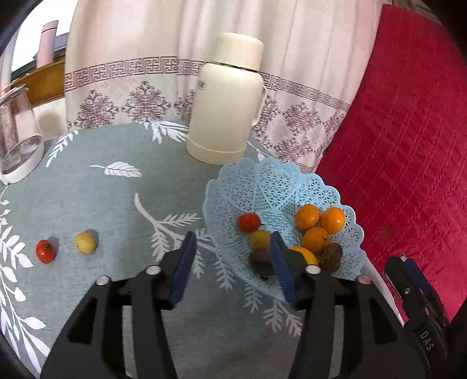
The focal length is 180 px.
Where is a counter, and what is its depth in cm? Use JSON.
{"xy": [117, 204], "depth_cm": 20.7}
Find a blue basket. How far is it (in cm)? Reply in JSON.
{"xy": [277, 187], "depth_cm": 27.8}
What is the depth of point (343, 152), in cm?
88.0
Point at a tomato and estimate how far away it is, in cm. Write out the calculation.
Pixel: (248, 222)
Edges: (237, 224), (260, 221)
Apparent size = √((260 - 237)² + (224 - 221)²) = 23 px
True size ≈ 2.7 cm
Distance from the camera = focal length · true size / apparent size = 180 · 2.7 / 23 = 21.1 cm
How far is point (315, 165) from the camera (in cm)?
96.9
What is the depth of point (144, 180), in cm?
25.3
